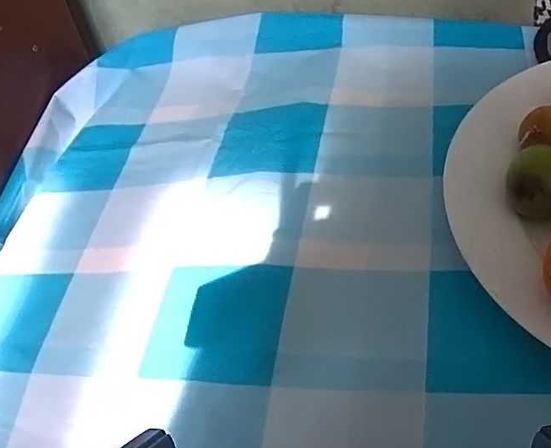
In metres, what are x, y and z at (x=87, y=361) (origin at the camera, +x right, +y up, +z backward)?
(-0.081, -0.056, -0.255)

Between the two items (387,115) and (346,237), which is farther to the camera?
(387,115)

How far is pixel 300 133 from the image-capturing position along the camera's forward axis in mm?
325

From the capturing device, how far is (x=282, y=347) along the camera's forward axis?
237mm

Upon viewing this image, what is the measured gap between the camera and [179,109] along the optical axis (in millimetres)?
371

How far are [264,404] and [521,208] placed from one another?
126 mm

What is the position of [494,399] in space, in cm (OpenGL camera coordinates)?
(7.5, -6.0, -20.3)

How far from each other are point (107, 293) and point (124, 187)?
0.237 feet

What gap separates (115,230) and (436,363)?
17.1 cm

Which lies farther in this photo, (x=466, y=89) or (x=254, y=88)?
(x=254, y=88)

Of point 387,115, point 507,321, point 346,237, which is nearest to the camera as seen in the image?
point 507,321

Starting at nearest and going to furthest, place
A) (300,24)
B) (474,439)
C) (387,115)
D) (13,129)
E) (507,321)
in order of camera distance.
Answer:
(474,439)
(507,321)
(387,115)
(13,129)
(300,24)

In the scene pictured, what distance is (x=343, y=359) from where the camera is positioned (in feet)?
0.746

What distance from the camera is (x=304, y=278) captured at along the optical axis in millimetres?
258

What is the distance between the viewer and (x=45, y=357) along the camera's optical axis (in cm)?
26.2

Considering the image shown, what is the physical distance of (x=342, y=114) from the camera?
33.1cm

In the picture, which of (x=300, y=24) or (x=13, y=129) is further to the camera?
(x=300, y=24)

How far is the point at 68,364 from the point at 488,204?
0.622 feet

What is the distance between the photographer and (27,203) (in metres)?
0.343

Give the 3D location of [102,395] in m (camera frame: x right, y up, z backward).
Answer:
(-0.071, -0.067, -0.241)

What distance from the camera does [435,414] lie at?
20.4 centimetres

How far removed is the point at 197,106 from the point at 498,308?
0.216 m

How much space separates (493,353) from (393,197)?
92mm
